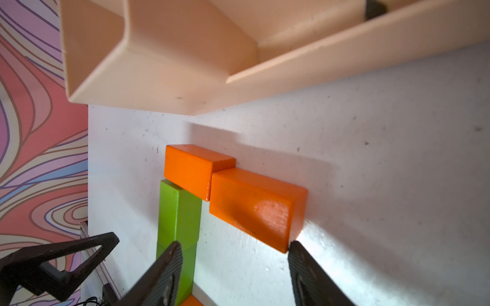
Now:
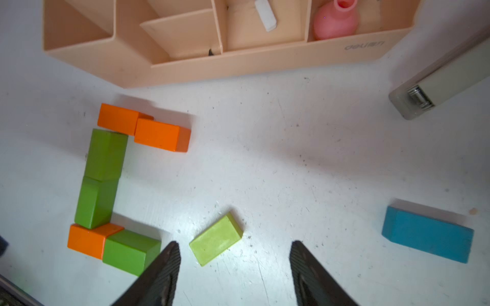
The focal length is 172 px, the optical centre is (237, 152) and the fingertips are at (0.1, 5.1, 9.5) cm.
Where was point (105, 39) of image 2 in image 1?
[115, 51]
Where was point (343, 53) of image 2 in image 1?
out of view
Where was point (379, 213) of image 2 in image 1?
out of view
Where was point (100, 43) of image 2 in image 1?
[112, 60]
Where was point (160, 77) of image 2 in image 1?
[243, 92]
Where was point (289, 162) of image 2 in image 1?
out of view
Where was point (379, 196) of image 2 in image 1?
out of view
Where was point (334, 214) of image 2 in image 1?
out of view
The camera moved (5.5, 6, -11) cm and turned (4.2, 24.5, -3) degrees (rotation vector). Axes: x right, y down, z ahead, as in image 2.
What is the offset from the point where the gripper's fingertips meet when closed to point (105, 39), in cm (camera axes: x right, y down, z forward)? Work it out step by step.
Match in image 1: (115, 51)
Lens distortion: small
Without the rotation = (115, 51) rotated by (-4.2, -24.5, 3) degrees = (-33, 4)
Disparity in x = -33 - 105 = -138 px
Pixels from centre = -33 - 237 = -270 px
Depth = (focal length · move right - pixels from centre · move ahead) / disparity = (172 · 5.5 - (-270) · (-11)) / (-138) = (946 - 2970) / (-138) = -2024 / (-138) = 14.7 cm
Right of the camera ≈ -11.4 cm
Down from the camera ≈ -9.1 cm
From the fingertips = (right, down, depth) - fingertips = (-11.4, -9.1, 14.7) - (0.1, 5.1, 9.5) = (-11.5, -14.2, 5.2) cm
Between the fingers? no
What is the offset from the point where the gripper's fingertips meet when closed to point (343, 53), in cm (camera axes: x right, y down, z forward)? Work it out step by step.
Match in image 1: out of view, so can't triangulate
Depth ≈ 17.3 cm
Right of the camera ≈ 10.7 cm
Down from the camera ≈ -9.4 cm
From the fingertips = (right, down, depth) - fingertips = (10.7, -9.4, 17.3) - (0.1, 5.1, 9.5) = (10.6, -14.5, 7.8) cm
Between the fingers? no
